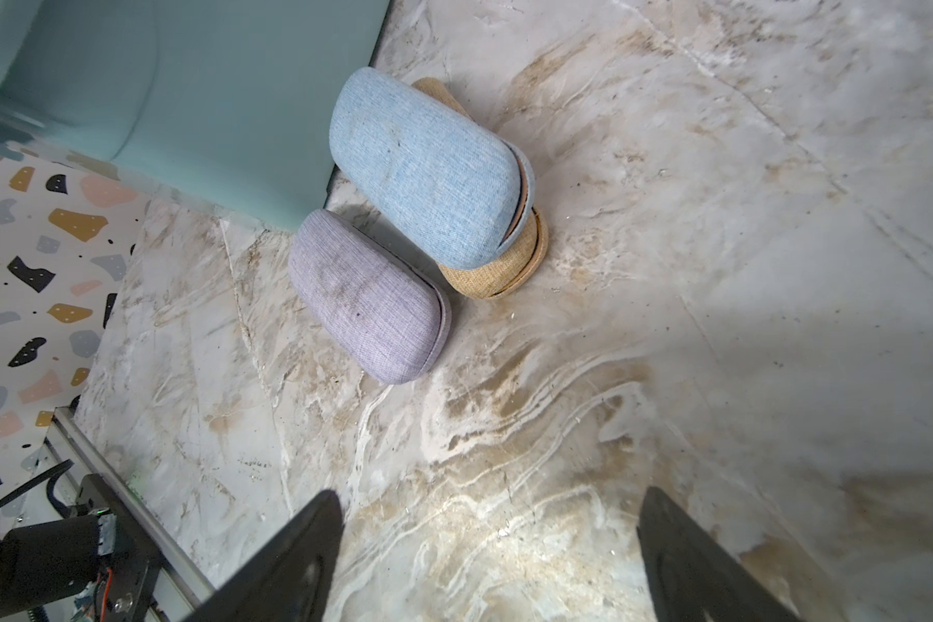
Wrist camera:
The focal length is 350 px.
pre-approach TCP alignment for the lavender case at <366, 296>:
Left by 74 millimeters and up by 3 millimeters.
pre-approach TCP alignment for the light blue case at <425, 166>:
Left by 31 millimeters and up by 70 millimeters.
approach-axis distance from the gripper tips to the light blue case at <425, 166>:
110 millimeters.
estimated depth of the lavender case at <366, 296>:
204 millimeters.
